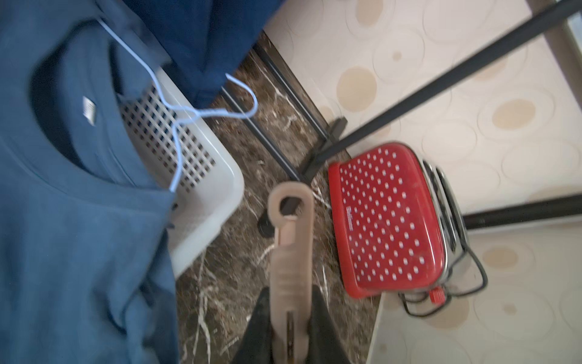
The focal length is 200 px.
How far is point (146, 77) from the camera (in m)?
0.21
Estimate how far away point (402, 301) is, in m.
0.51
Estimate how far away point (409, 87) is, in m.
0.47
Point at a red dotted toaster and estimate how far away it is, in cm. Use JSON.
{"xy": [399, 226], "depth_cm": 33.9}
